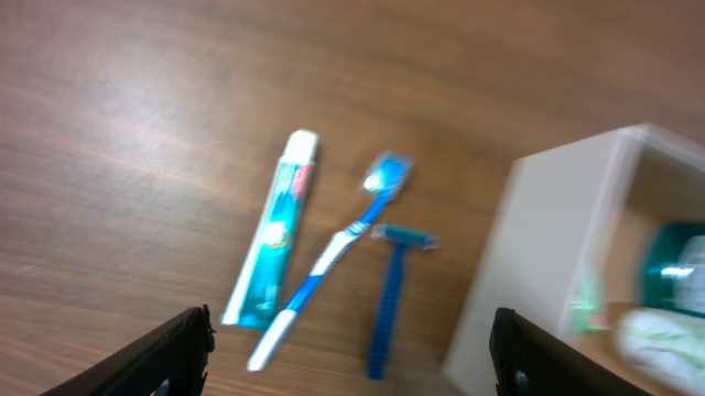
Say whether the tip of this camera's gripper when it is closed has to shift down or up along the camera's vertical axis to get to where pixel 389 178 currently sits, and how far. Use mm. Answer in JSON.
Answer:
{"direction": "up", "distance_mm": 49}

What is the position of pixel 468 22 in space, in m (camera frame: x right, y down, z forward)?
(0.098, -0.150, 0.302)

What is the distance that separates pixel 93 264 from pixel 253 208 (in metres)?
0.117

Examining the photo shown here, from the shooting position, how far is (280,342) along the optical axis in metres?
0.261

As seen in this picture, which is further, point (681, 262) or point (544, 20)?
point (544, 20)

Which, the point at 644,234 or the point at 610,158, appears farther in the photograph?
the point at 644,234

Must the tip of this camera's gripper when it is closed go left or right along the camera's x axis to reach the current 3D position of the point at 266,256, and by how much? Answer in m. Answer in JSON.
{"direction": "left", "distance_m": 0.060}

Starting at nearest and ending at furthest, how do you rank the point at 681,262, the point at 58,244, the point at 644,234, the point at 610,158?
the point at 610,158
the point at 58,244
the point at 681,262
the point at 644,234

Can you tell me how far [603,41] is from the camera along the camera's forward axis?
0.318 m

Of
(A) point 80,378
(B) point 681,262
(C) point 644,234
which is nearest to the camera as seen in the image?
(A) point 80,378

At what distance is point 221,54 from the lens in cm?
27.2

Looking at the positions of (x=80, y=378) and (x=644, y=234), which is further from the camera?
(x=644, y=234)

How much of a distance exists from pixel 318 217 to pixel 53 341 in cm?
20.0

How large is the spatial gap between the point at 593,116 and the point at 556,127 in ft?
0.122

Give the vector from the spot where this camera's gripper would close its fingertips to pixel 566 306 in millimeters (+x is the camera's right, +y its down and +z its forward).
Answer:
(115, 24, 95)

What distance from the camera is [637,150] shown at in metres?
0.209

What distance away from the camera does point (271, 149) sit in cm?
27.2

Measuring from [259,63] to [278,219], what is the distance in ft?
0.407

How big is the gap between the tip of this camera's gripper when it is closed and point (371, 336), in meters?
0.190

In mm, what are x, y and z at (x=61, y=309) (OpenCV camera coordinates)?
(-202, 76, 244)

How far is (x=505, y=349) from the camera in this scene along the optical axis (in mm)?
87

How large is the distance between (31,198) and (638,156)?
400 mm

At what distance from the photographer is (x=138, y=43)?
26.5cm

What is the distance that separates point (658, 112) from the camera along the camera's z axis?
0.319 m

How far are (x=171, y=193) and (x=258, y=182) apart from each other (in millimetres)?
63

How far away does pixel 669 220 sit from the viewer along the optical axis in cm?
29.6

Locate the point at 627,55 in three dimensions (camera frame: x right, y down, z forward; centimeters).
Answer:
(24.7, -13.0, 32.0)
